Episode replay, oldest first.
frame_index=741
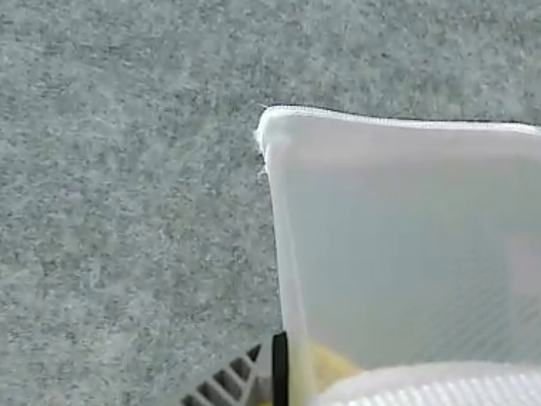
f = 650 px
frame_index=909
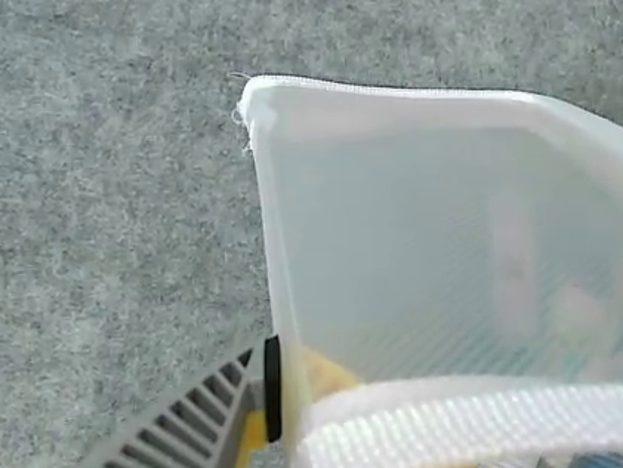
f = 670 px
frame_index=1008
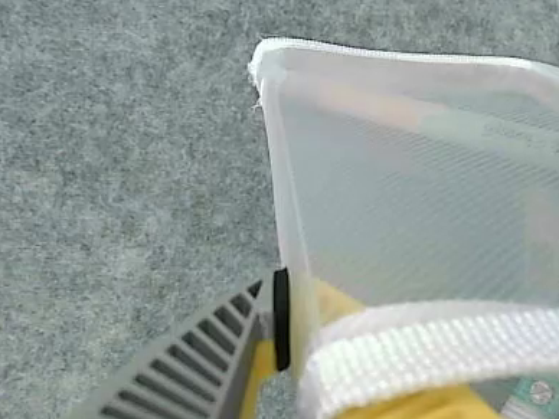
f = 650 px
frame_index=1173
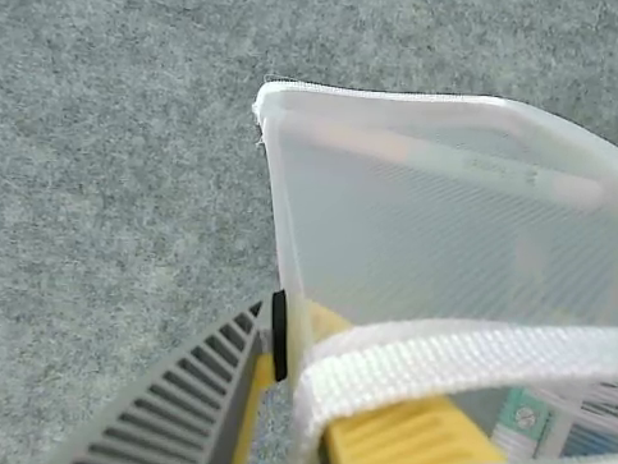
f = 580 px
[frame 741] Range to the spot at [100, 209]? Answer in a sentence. It's about 0.273 meters away.
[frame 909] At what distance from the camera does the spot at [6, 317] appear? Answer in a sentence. Its depth is about 0.260 meters.
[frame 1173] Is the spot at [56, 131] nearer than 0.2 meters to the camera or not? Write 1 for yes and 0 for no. 0
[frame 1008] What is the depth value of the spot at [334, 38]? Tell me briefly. Approximately 0.286 meters.
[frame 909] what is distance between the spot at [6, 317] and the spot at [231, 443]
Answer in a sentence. I'd say 0.208 meters.
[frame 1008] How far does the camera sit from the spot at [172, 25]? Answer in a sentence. It's 0.282 meters away.
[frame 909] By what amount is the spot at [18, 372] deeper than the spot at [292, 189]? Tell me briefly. 0.049 meters, approximately.
